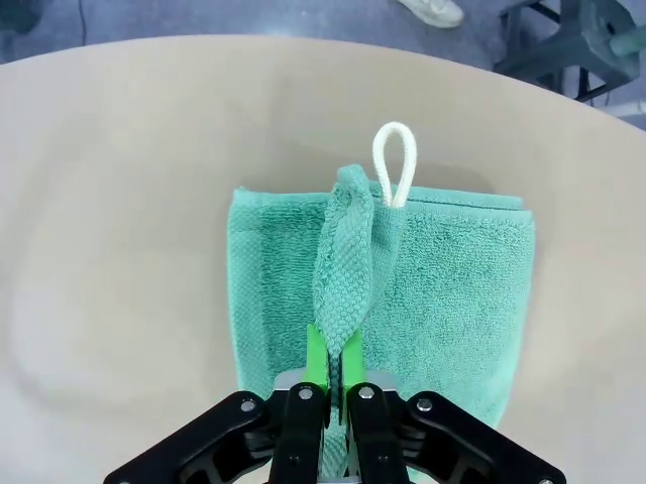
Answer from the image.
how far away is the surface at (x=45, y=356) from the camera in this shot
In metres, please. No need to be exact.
0.21

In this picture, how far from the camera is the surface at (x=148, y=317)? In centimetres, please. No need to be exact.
21

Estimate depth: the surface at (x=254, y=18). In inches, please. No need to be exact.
38

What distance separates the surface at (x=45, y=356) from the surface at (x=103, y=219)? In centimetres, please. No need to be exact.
12

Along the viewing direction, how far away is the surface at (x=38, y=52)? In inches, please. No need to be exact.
35

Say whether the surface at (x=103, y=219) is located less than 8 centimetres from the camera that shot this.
no

